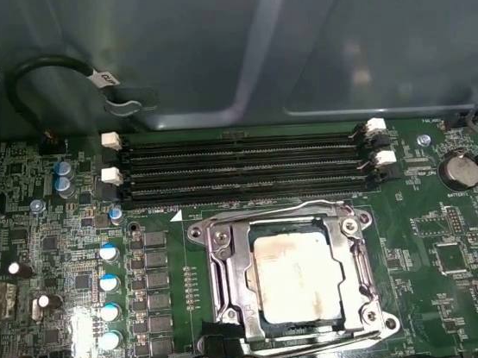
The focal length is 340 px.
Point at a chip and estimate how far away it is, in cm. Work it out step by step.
Pixel: (159, 302)
Edge pixels: (147, 303), (170, 300)
Span in pixels = sqrt((170 - 147)^2 + (303 - 300)^2) = 23 px
Real span: about 1.1 cm
Distance = focal length * real span / span in pixels = 340 * 1.1 / 23 = 16.3 cm
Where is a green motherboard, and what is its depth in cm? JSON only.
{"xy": [421, 238], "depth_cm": 19.1}
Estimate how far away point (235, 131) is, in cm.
20.4
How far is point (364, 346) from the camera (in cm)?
16.9
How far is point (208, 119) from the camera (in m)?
0.203
